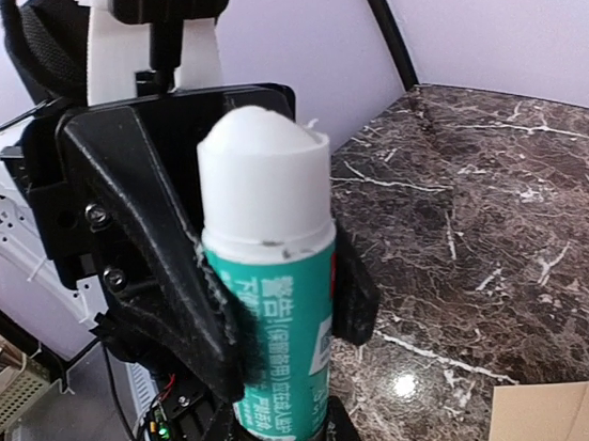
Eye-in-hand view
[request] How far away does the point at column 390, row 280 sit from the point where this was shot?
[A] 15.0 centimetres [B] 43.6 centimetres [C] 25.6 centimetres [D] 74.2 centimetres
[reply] [B]
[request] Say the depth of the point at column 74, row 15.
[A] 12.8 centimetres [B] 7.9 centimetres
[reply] [A]
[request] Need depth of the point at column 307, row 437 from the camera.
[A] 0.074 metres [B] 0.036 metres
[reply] [A]
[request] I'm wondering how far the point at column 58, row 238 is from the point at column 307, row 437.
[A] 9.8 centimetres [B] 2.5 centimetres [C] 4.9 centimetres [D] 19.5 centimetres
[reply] [A]
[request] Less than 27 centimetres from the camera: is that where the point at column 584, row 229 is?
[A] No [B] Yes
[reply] [A]
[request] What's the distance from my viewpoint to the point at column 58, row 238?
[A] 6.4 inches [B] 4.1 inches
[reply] [B]
